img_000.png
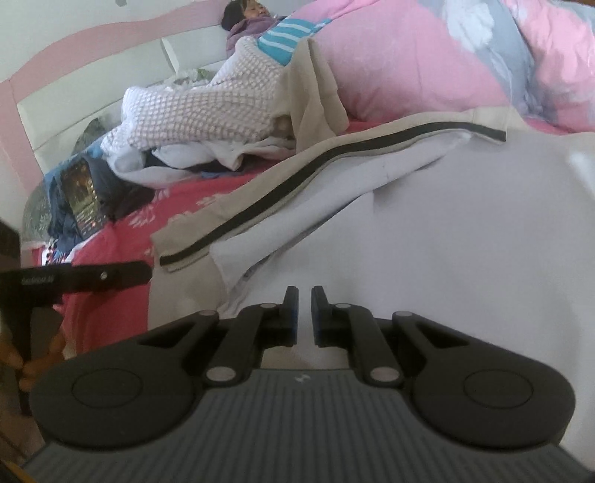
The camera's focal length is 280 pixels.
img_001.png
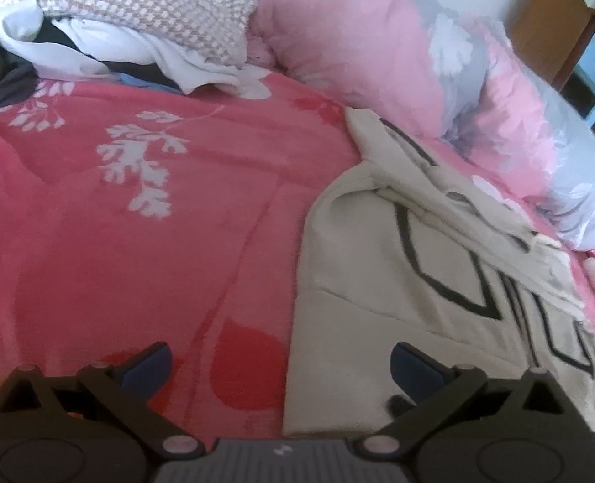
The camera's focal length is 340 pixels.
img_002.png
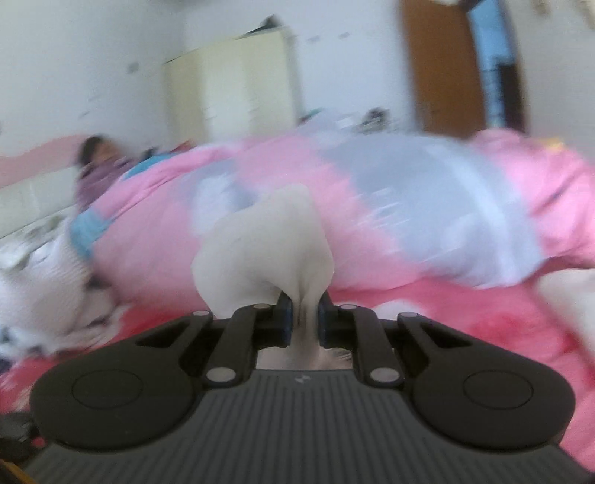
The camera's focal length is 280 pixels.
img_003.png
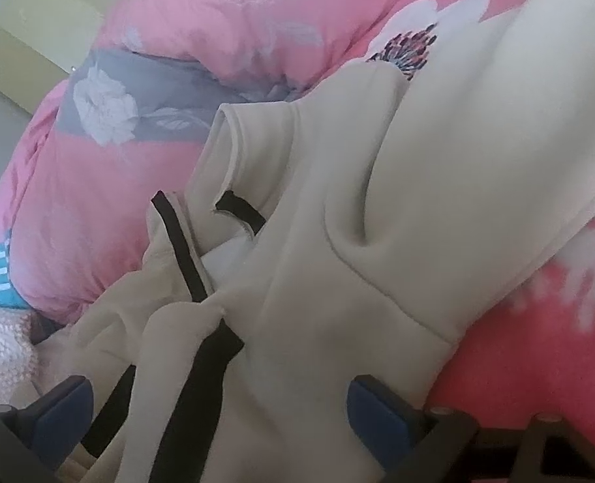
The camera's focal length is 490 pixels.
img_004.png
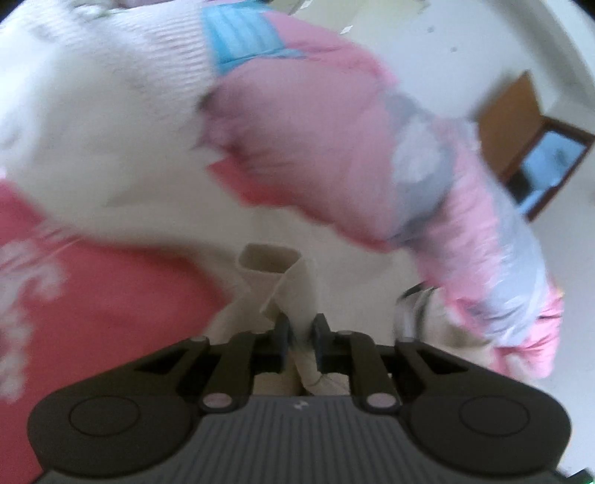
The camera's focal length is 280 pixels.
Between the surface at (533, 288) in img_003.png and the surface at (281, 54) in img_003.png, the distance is 43.8 centimeters.
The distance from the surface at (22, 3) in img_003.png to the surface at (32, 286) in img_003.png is 200.3 centimeters.
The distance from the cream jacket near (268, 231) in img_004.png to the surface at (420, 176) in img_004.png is 28.9 centimeters.
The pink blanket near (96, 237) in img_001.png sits 17.6 centimeters from the camera.
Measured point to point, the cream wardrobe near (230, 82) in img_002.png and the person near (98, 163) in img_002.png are 125.3 centimeters apart.
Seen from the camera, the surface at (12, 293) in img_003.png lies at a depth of 67.2 centimeters.
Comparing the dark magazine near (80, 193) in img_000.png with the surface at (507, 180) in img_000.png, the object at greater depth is the dark magazine near (80, 193) in img_000.png.
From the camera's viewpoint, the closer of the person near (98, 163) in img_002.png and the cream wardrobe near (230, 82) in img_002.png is the person.
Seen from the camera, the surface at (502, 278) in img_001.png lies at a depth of 35.7 centimeters.
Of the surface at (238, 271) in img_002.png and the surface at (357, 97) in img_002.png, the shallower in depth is the surface at (238, 271) in img_002.png.
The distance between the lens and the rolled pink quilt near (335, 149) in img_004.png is 38.8 centimeters.
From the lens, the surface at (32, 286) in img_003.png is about 64.0 centimeters away.
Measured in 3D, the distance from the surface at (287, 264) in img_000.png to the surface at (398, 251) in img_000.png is 8.2 centimeters.
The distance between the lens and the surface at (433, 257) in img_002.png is 37.4 centimeters.
